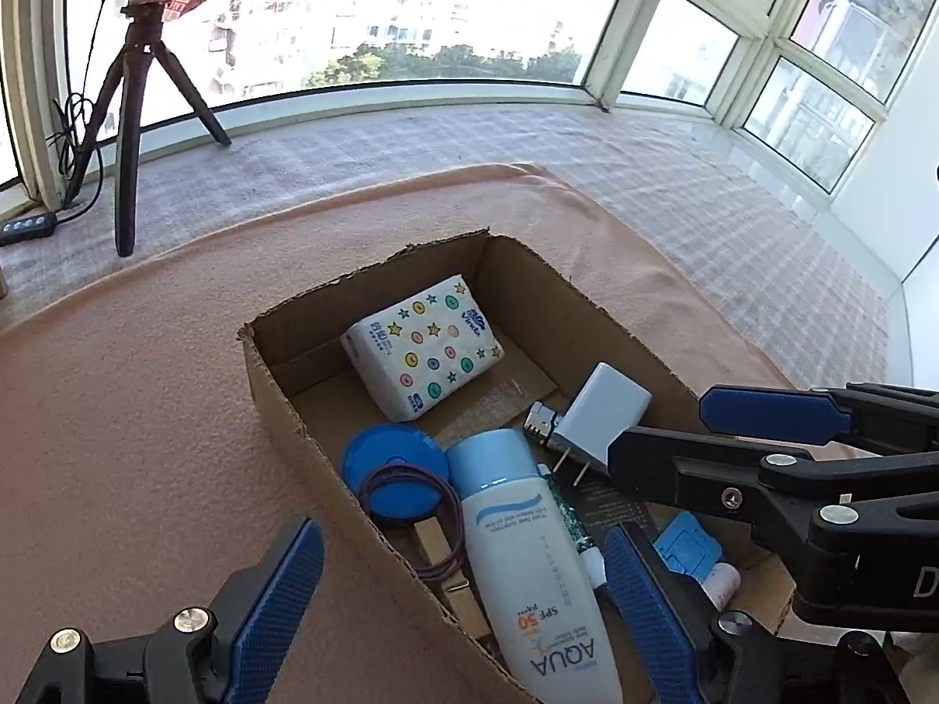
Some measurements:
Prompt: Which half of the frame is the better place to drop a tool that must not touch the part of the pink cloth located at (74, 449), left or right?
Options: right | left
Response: right

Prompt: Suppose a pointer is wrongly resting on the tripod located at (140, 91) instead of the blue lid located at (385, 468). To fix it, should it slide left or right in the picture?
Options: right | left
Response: right

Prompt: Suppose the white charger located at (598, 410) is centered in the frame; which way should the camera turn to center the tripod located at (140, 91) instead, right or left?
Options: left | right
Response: left

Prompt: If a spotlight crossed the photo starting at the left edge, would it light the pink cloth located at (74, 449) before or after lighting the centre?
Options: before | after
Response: before

